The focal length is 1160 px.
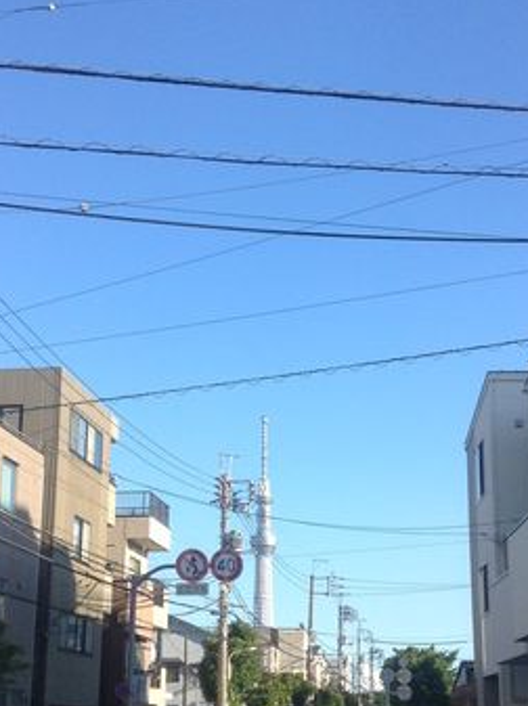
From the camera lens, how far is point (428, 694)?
2765 inches

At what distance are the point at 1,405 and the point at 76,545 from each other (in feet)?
17.3

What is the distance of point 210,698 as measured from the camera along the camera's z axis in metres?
49.6

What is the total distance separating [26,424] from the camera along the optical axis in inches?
1502

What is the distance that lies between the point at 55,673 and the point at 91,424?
9.09 metres

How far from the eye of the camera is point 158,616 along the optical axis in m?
51.4

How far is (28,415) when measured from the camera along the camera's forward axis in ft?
125

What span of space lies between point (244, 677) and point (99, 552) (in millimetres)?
11875

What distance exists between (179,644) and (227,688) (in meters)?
13.2

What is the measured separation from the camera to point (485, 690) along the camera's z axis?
97.9 feet

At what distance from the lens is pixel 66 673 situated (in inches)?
1463

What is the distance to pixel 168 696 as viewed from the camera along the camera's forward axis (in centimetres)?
5919

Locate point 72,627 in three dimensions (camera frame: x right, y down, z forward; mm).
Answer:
(-6418, 9177, 38394)

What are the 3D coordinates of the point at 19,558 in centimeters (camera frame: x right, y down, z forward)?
(-718, 604, 3394)

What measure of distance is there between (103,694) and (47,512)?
29.8ft

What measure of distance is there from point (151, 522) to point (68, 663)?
35.5 feet

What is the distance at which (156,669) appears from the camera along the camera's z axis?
47.3 metres

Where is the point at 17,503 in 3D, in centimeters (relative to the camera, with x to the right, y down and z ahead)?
(-712, 437, 3351)
